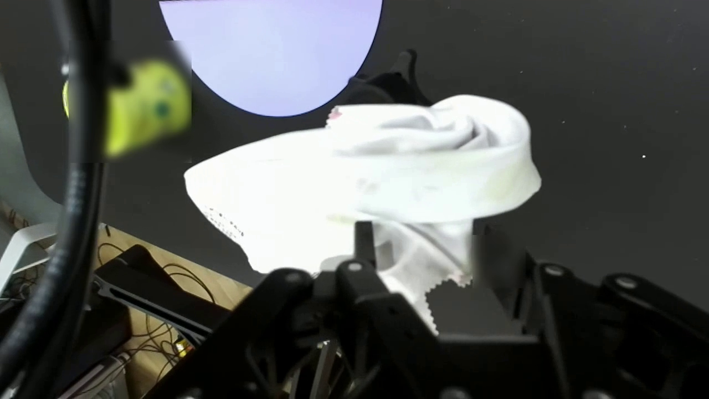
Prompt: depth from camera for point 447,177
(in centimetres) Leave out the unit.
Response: 16.1

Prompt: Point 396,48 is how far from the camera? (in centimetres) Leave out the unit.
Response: 37.8

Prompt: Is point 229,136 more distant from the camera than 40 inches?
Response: No

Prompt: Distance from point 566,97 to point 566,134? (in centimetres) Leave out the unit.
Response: 3.2

